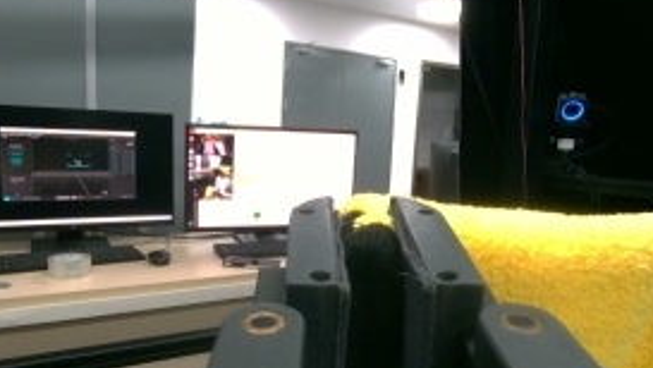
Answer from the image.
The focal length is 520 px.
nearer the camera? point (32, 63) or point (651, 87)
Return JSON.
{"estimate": "point (651, 87)"}

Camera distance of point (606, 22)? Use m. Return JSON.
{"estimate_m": 1.39}

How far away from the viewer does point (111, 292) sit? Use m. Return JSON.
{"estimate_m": 1.22}

